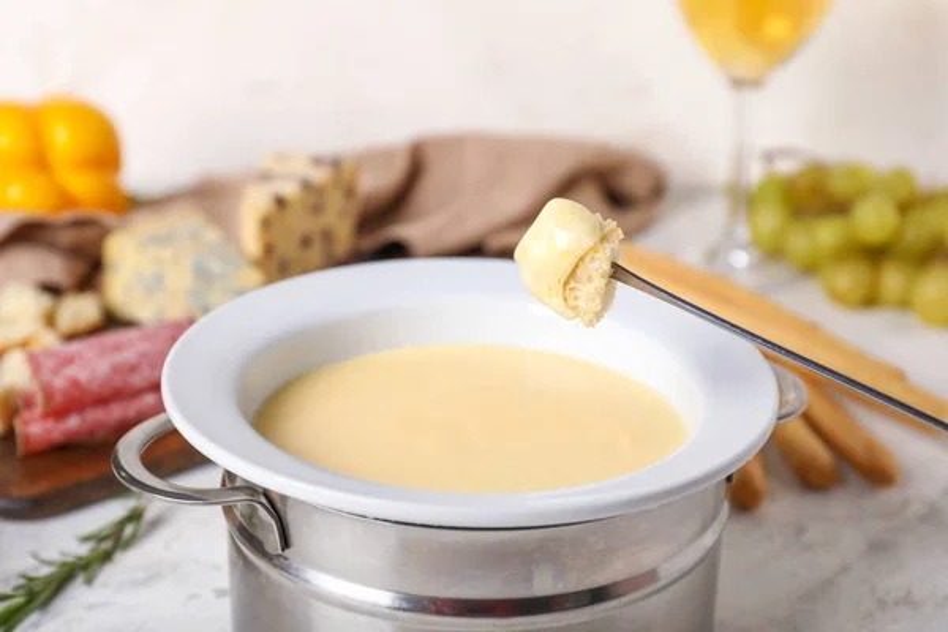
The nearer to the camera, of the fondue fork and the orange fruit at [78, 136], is the fondue fork.
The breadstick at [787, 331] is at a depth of 28.6 in.
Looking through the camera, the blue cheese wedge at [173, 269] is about 34.1 in away.
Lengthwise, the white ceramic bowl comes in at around 8.5 in.
